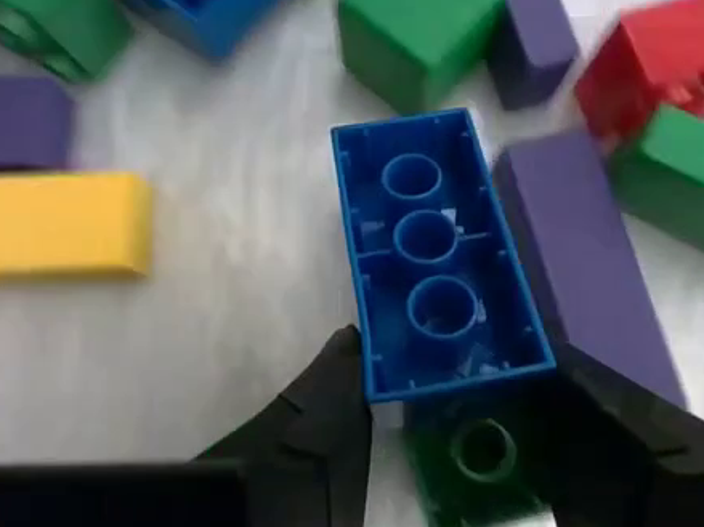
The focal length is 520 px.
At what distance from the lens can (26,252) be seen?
133mm

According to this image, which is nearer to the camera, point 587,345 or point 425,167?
point 425,167

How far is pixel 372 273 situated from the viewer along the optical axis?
0.09 meters

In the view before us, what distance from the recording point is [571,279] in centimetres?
12.3

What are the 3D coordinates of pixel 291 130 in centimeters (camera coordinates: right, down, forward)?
(-1.7, -3.8, 15.2)

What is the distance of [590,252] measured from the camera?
0.406 feet

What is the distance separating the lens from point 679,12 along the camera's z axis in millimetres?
120

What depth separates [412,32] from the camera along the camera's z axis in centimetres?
12.2

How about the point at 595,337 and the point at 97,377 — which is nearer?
the point at 595,337

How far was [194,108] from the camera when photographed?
0.508ft

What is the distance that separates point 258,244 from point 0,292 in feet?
0.23

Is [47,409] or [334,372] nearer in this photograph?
[334,372]

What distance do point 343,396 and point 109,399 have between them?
0.09m

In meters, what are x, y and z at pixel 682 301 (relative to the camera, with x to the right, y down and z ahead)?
(0.091, 0.011, 0.136)

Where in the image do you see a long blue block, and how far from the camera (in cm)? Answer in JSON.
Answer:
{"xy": [436, 263], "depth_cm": 8.5}

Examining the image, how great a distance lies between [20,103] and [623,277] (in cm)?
16.0

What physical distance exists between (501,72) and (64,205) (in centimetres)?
12.0

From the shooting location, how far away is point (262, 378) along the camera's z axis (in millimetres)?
138
